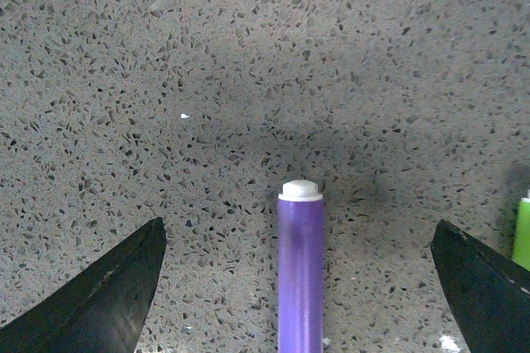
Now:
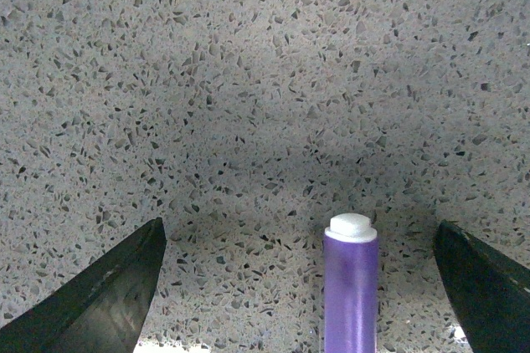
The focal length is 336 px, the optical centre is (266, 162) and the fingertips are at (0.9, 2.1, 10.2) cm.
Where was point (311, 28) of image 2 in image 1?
[269, 22]
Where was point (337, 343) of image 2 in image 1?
[289, 296]
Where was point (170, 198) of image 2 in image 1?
[145, 168]
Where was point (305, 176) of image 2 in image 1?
[262, 149]
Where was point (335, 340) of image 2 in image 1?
[287, 293]
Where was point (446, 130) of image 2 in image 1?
[384, 110]
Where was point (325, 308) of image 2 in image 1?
[279, 265]
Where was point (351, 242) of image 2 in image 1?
[298, 201]
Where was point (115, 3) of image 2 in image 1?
out of view
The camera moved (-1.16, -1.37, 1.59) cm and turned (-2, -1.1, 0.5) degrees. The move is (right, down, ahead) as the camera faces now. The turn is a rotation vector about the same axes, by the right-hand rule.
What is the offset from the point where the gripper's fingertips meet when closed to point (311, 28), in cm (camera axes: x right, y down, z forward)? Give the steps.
In image 1: (269, 22)
Lens distortion: small
With the camera's turn undone = (269, 22) rotated by (2, 1.1, -0.5) degrees = (274, 8)
Disparity in x = 274 - 311 = -37 px
Pixels from centre = 274 - 266 = 8 px
Depth = (focal length × move right - pixels from centre × move ahead) / disparity = (336 × (-1.16) - 8 × 1.59) / (-37) = (-389.76 - 12.72) / (-37) = -402.48 / (-37) = 10.9 cm
Right of the camera = (x - centre x) × depth / focal length = (311 - 266) × 10.9 / 336 = 1.5 cm
Down from the camera = (y - centre y) × depth / focal length = (28 - 162) × 10.9 / 336 = -4.3 cm
Offset = (right, down, depth) - fingertips = (1.5, -4.3, 10.9) - (0.9, 2.1, 10.2) = (0.6, -6.4, 0.7) cm
Between the fingers? no
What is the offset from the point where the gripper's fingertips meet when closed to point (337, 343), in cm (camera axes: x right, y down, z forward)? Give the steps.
In image 1: (289, 296)
Lens distortion: small
With the camera's turn undone = (289, 296) rotated by (2, 1.1, -0.5) degrees = (296, 283)
Disparity in y = 283 - 343 = -60 px
Pixels from centre = 283 - 162 = 121 px
Depth = (focal length × move down - pixels from centre × move ahead) / disparity = (336 × (-1.37) - 121 × 1.59) / (-60) = (-460.32 - 192.39) / (-60) = -652.71 / (-60) = 10.9 cm
Right of the camera = (x - centre x) × depth / focal length = (337 - 266) × 10.9 / 336 = 2.3 cm
Down from the camera = (y - centre y) × depth / focal length = (343 - 162) × 10.9 / 336 = 5.9 cm
Offset = (right, down, depth) - fingertips = (2.3, 5.9, 10.9) - (0.9, 2.1, 10.2) = (1.4, 3.8, 0.7) cm
Between the fingers? no
